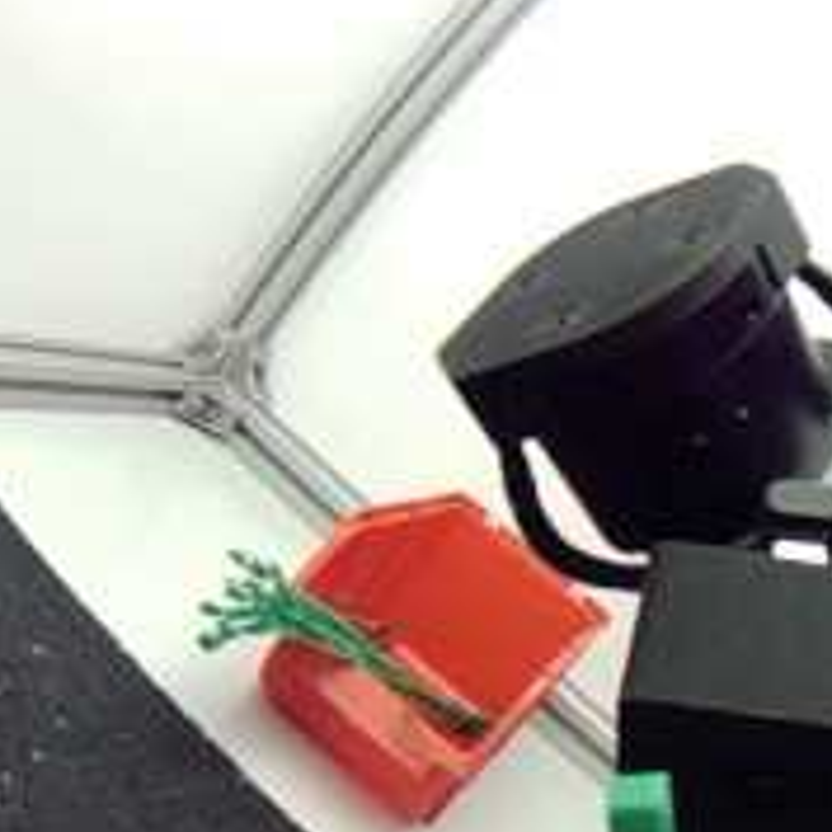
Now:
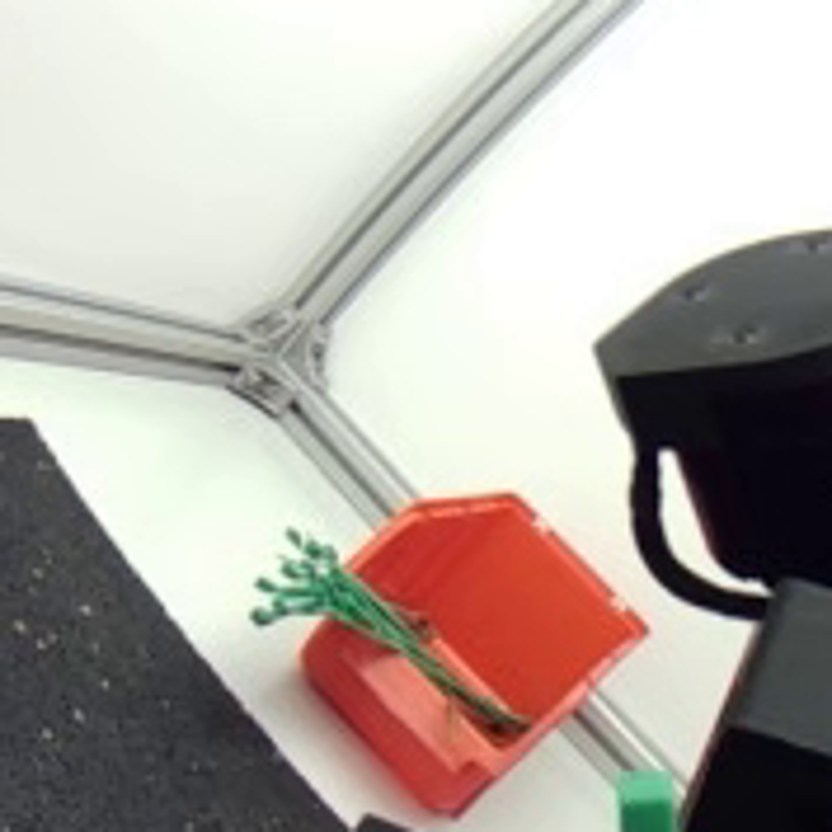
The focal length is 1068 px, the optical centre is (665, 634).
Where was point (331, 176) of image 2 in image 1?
[254, 194]
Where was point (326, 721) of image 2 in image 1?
[290, 738]
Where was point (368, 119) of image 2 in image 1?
[286, 134]
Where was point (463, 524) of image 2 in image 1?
[410, 528]
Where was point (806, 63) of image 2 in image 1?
[719, 35]
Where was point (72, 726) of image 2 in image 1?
[31, 767]
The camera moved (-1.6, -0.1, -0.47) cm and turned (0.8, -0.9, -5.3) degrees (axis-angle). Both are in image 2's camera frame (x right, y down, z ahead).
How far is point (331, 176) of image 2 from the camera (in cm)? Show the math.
In image 1: (254, 194)
Lens distortion: too large to triangulate
Depth: about 78.0 cm
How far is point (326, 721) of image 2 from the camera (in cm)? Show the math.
In image 1: (290, 738)
Lens distortion: too large to triangulate
Depth: about 58.5 cm
